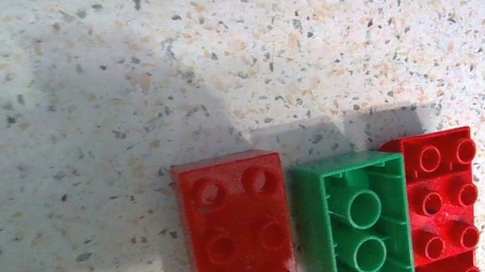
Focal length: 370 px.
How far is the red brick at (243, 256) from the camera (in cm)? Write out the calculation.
True size ≈ 3.1 cm
Opposite edges: (195, 268), (292, 246)
Size in pixels = sqrt((292 - 195)^2 + (268 - 246)^2) = 99 px
Depth = focal length * true size / size in pixels = 370 * 3.1 / 99 = 11.6 cm
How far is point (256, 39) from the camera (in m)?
0.125
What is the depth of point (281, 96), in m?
0.130
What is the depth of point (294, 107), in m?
0.132
